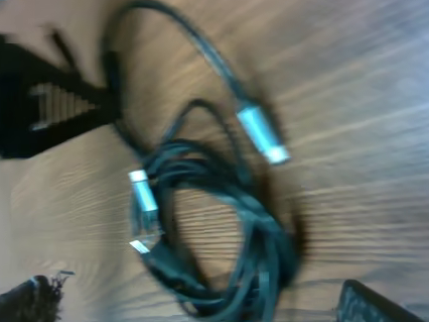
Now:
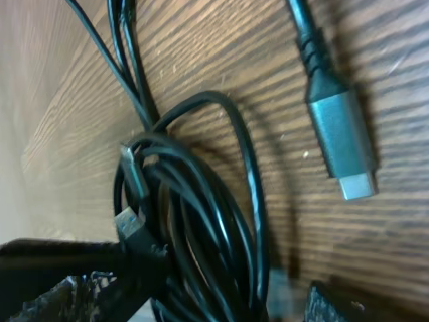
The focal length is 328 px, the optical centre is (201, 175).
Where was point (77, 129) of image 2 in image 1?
[74, 168]
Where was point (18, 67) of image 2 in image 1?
hidden
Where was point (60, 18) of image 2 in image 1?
hidden
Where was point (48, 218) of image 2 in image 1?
[37, 250]
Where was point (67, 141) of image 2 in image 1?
[64, 178]
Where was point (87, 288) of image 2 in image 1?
on the gripper
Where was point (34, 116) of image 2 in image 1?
hidden
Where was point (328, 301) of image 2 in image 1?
on the gripper
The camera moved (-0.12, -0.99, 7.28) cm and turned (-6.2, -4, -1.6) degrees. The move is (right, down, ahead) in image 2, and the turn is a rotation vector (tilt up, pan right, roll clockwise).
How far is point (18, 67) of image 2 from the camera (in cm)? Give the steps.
In image 1: hidden, so can't triangulate
Depth by eye ≈ 55.8 cm
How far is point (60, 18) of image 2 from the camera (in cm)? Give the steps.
In image 1: hidden, so can't triangulate
Depth by eye ≈ 29.3 cm
